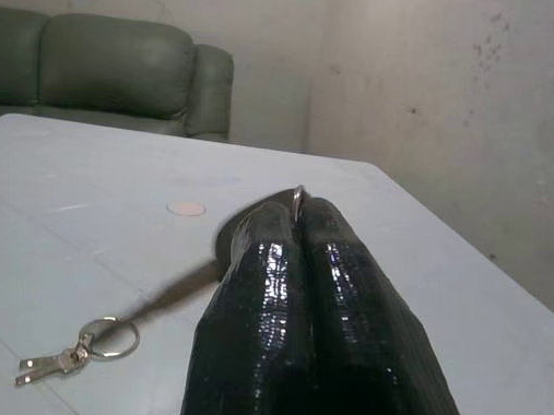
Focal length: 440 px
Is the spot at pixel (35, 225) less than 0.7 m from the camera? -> yes
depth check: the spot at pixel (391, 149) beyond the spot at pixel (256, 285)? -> yes
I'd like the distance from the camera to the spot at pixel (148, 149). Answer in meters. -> ~0.830 m
